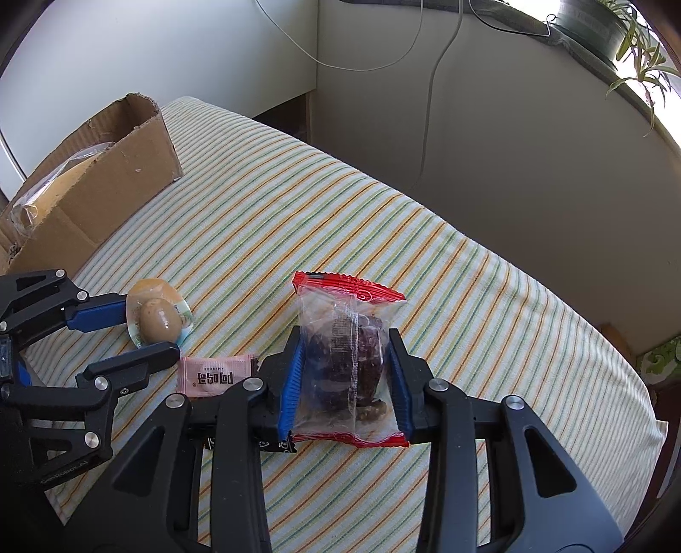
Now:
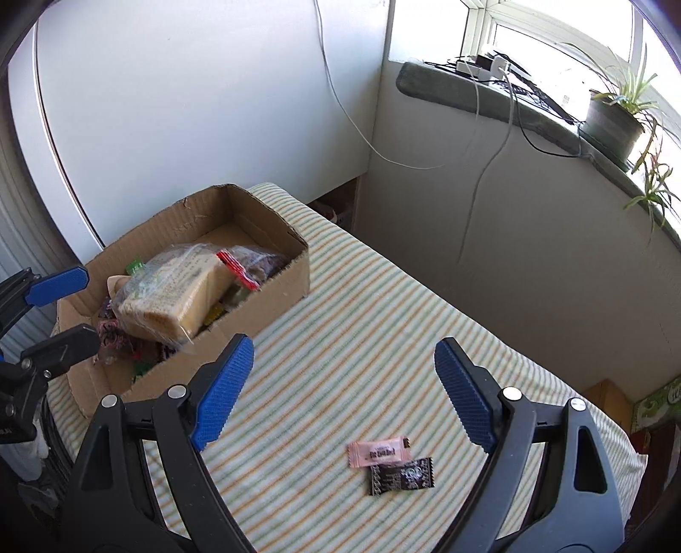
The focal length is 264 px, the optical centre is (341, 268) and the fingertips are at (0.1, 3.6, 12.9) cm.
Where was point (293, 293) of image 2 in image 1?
[153, 171]
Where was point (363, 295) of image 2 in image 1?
[237, 166]
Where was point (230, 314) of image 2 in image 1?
[68, 192]
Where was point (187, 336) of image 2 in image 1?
[32, 221]
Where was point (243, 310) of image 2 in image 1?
[83, 186]
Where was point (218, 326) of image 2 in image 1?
[58, 207]
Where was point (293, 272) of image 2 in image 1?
[140, 142]
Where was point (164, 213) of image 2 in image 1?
[71, 137]
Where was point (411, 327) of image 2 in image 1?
[292, 196]
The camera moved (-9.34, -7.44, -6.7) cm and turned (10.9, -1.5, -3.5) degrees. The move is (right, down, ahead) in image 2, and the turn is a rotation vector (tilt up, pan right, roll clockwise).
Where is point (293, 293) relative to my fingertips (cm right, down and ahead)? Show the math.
Match in image 1: (153, 171)
Lens distortion: too large to triangulate
Depth by eye ≈ 23.7 cm
Right of the camera = (x − centre x) × depth / focal length = (293 − 341) × 23.7 / 264 = -4.3 cm
Down from the camera = (y − centre y) × depth / focal length = (293 − 268) × 23.7 / 264 = 2.2 cm
Offset = (right, down, depth) − fingertips = (-4.3, 2.2, 23.7) − (0.1, 3.6, 12.9) = (-4.4, -1.4, 10.8) cm
Would the fingertips close on that exact spot? no
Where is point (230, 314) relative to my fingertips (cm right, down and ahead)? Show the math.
Match in image 1: (68, 192)
Lens distortion: too large to triangulate
Depth by eye ≈ 17.4 cm
Right of the camera ≈ -7.9 cm
Down from the camera ≈ 3.3 cm
Offset = (right, down, depth) − fingertips = (-7.9, 3.3, 17.4) − (0.1, 3.6, 12.9) = (-8.0, -0.3, 4.5) cm
Would the fingertips close on that exact spot? no
